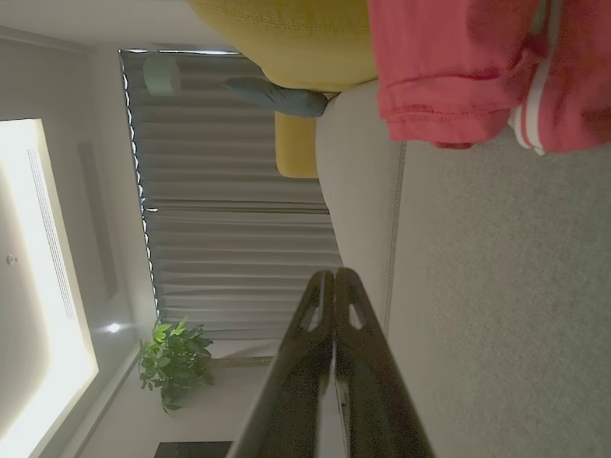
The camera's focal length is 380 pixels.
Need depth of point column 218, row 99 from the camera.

~3.671 metres

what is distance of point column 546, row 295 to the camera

~0.165 metres

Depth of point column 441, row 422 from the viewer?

~0.274 metres

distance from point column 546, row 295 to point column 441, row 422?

~0.159 metres

